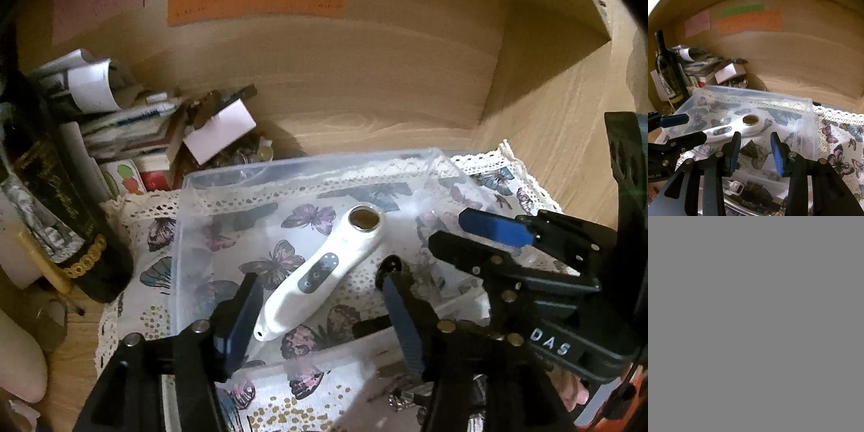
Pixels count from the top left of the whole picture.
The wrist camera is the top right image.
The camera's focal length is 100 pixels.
**Question:** Quick one: the surface at (x=786, y=90) or the small white box seen at (x=729, y=72), which is farther out from the camera? Answer in JSON.
**Answer:** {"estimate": "surface at (x=786, y=90)"}

**Question:** How far is the small white box seen at (x=729, y=72) located from the surface at (x=786, y=90) in inches? No need to be exact. Answer in JSON.
**Answer:** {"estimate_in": 7}

**Question:** I want the depth gap: how far behind the surface at (x=782, y=174) is the surface at (x=701, y=95) in inches? No need to be exact. Answer in JSON.
**Answer:** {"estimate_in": 7}

**Question:** What's the z-distance of the surface at (x=748, y=84) from the camera in inches? No need to be exact. Answer in JSON.
**Answer:** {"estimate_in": 14}

